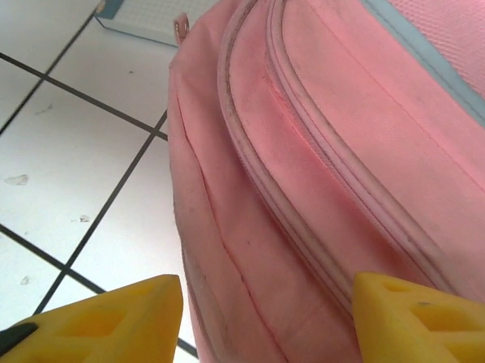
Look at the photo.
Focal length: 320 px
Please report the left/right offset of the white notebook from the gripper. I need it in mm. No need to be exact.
left by 90 millimeters

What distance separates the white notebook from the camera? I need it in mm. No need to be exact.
234 millimeters

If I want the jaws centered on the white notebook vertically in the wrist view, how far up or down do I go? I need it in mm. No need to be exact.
up by 78 millimeters

